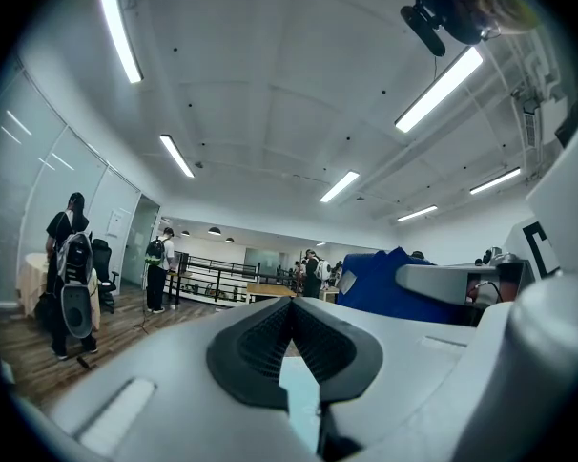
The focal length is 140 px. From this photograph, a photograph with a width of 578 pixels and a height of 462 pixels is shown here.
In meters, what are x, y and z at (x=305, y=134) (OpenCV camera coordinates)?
(0.314, -1.841, 2.408)

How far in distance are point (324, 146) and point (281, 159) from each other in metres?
1.070

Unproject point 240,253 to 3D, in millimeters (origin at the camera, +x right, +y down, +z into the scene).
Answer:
(-1969, 923, 5704)

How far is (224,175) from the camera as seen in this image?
3.910 meters

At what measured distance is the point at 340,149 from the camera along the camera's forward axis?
8.545 ft

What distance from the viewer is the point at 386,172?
2692 millimetres

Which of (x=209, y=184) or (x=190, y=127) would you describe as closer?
(x=190, y=127)

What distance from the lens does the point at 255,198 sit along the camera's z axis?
4078 mm

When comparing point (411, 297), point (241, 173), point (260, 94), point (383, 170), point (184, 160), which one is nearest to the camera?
point (411, 297)

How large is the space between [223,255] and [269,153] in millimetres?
4424

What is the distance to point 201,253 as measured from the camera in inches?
211.89

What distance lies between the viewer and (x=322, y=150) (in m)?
2.720

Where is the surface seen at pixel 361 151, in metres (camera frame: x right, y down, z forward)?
(1.480, -1.616, 2.502)

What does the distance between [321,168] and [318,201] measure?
4.416 feet

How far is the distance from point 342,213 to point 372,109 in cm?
328.8

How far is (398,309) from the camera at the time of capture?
11.1 cm

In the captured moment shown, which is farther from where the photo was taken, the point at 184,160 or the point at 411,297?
the point at 184,160

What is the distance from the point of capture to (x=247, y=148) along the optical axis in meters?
2.911

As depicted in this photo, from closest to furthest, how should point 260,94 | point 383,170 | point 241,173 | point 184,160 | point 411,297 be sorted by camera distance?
point 411,297, point 260,94, point 184,160, point 383,170, point 241,173

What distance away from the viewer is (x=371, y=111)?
5.459 feet

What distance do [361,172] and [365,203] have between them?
5.103 feet

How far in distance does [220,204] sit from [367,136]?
3.909 meters
